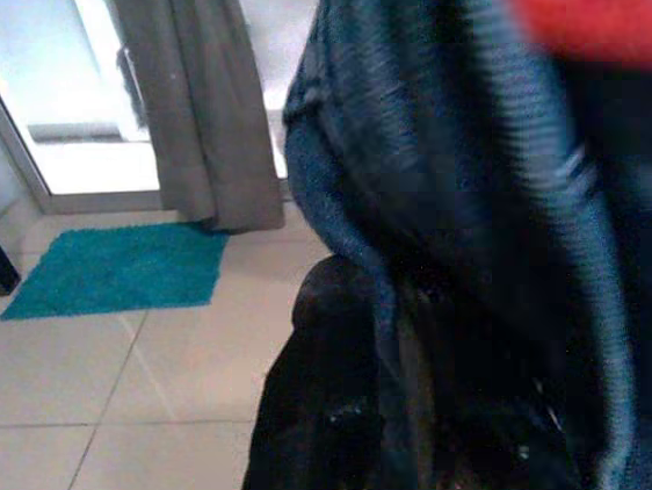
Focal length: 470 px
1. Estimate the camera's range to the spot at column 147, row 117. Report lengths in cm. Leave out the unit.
102.4
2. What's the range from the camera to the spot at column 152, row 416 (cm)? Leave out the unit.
90.0
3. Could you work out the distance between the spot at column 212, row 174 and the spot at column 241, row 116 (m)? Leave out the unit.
0.152
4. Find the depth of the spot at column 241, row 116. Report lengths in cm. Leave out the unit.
101.7
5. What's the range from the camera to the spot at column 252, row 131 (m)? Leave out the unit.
1.038
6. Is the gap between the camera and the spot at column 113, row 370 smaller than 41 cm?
No.
